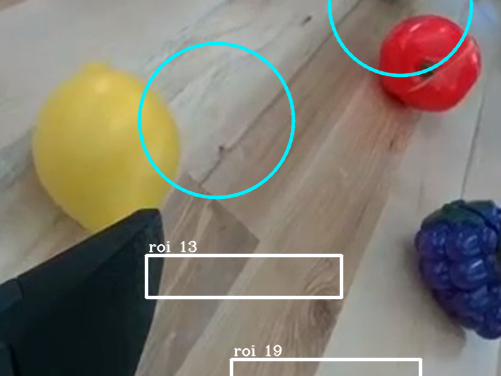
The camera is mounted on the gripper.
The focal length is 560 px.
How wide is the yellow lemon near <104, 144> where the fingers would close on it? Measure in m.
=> roughly 0.044m
